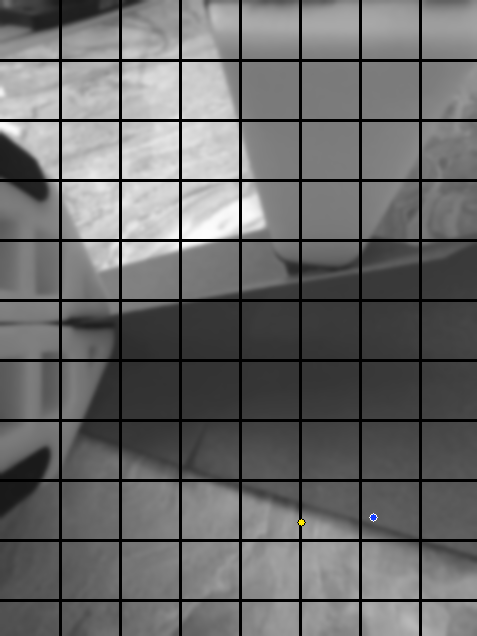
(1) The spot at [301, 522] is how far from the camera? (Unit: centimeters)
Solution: ~7.3 centimetres
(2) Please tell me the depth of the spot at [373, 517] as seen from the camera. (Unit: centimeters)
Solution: ~7.3 centimetres
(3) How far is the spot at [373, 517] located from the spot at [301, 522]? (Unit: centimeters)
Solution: ~1.4 centimetres
